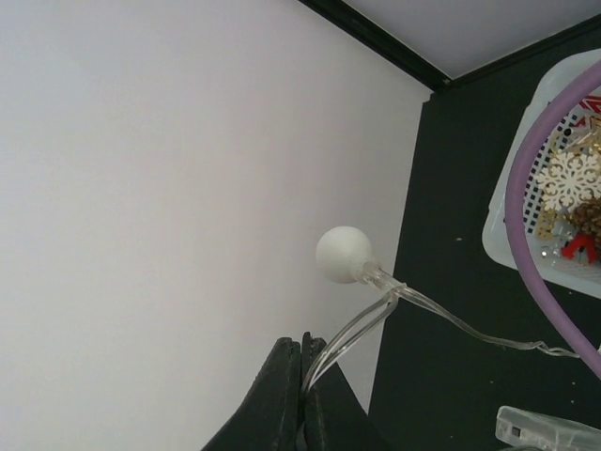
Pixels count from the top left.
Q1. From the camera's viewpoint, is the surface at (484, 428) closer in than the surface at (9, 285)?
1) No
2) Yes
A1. 1)

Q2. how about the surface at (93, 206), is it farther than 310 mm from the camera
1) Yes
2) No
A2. 1)

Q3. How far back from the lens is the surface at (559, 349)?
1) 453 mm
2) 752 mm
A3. 1)

